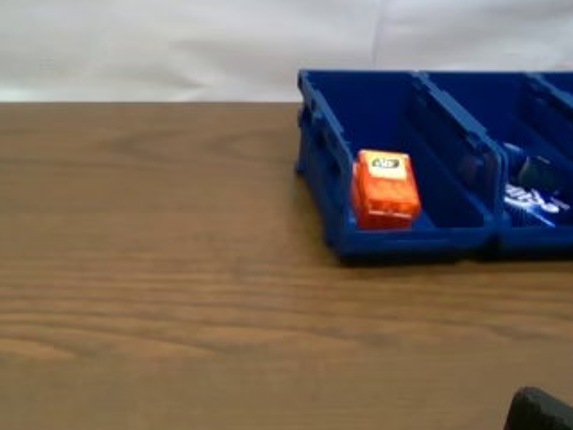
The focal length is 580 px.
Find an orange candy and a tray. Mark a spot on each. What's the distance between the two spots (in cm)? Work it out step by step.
Orange candy: pixel (385, 190), depth ≈ 38.4 cm
Tray: pixel (468, 215), depth ≈ 38.2 cm
Difference across the image ≈ 5.6 cm
Depth difference = 38.4 - 38.2 = 0.2 cm
Straight-line distance = sqrt(difference across the image^2 + depth difference^2) = sqrt(5.6^2 + 0.2^2) = 5.6 cm
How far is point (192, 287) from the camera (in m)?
0.367
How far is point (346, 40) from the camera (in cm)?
57.6
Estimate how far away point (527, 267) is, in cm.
39.2
